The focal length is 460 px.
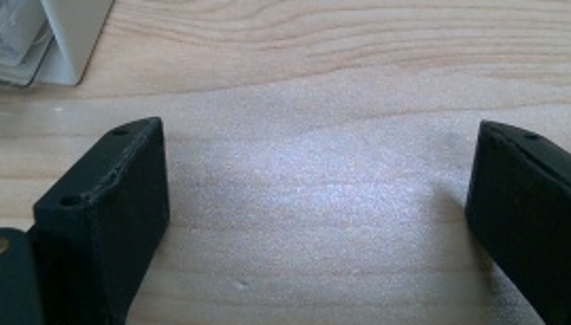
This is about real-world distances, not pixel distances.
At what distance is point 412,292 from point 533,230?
0.032 meters

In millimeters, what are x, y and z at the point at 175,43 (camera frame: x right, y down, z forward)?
(-30, -33, 125)

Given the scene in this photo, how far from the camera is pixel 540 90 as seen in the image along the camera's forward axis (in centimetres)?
12.0

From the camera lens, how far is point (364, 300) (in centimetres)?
9.8

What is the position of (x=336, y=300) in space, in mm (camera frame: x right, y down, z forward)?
(11, 29, 98)

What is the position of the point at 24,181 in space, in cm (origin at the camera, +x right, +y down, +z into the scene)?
(-6.1, 0.4, 10.8)

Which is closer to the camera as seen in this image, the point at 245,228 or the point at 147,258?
the point at 147,258

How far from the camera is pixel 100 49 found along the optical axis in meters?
0.124

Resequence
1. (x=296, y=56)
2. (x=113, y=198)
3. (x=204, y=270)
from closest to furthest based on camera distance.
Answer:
(x=113, y=198) < (x=204, y=270) < (x=296, y=56)

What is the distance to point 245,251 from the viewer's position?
0.333 ft

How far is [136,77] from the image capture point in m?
0.120

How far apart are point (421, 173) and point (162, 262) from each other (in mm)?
62

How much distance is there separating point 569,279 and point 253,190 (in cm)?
6.4

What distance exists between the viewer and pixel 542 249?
72 mm

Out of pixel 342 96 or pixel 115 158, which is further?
pixel 342 96

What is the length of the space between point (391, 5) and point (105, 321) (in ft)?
0.360

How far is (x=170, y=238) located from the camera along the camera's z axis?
0.336ft

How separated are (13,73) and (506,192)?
11.0cm

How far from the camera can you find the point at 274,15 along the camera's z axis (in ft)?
0.425

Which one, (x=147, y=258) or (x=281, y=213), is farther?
(x=281, y=213)

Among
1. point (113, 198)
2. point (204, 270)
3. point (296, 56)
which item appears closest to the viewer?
point (113, 198)

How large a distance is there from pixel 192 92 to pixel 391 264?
0.064 metres

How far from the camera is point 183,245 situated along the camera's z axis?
10.2 cm
